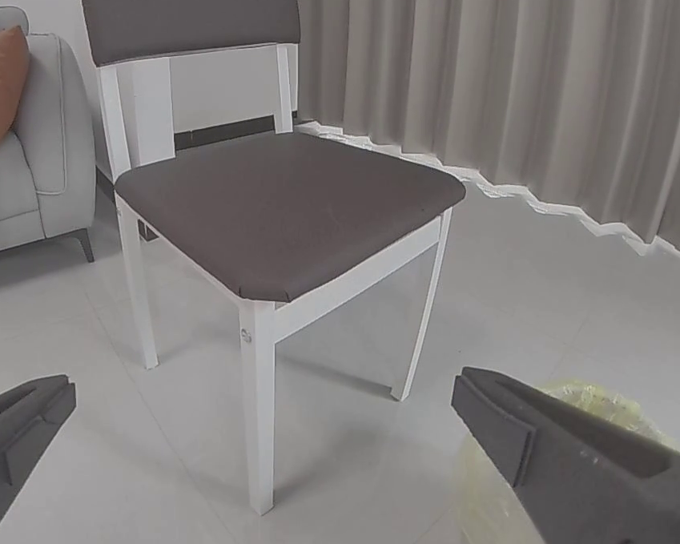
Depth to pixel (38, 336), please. 790 mm
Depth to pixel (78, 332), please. 826 mm
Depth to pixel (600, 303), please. 1100 mm
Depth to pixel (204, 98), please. 1829 mm
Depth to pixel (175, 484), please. 613 mm
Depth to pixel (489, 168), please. 1741 mm
